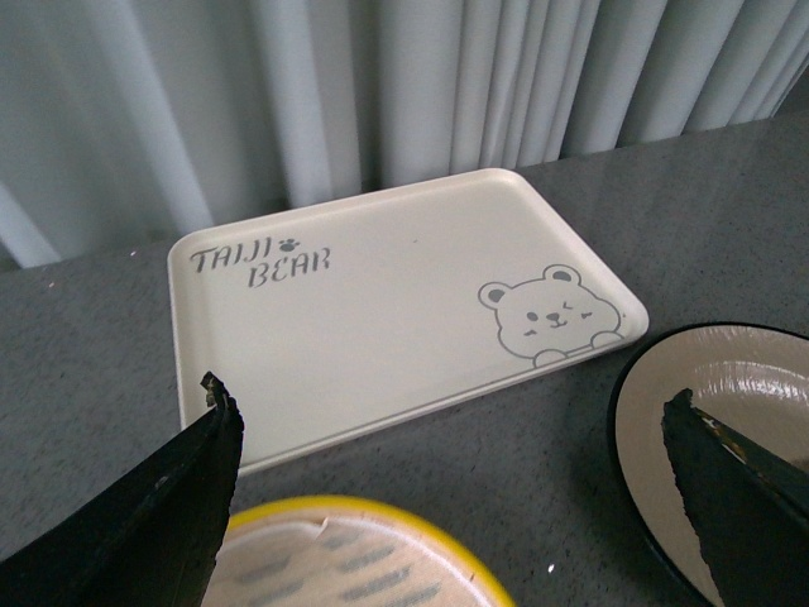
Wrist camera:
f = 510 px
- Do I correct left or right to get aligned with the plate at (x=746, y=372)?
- Relative to my fingers, the plate at (x=746, y=372) is on my right.
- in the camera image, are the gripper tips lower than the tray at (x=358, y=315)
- Yes.
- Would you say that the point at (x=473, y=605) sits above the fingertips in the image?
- No.
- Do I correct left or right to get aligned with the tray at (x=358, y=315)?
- Relative to my fingers, the tray at (x=358, y=315) is on my left.
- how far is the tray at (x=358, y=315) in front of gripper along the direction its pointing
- The approach depth from the fingertips to the tray at (x=358, y=315) is about 12.3 inches.
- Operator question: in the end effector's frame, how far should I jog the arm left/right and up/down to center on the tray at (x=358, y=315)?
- To line the gripper up with the tray at (x=358, y=315) in its own frame, it should move 1.9 inches left and 6.3 inches down.
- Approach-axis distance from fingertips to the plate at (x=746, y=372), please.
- Moving straight along its axis, the tool tip reaches the level of the plate at (x=746, y=372) after 8.4 inches.
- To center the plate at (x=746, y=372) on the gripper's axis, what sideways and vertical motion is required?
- The sideways and vertical offset from the gripper's axis to the plate at (x=746, y=372) is 9.4 inches right and 5.9 inches down.
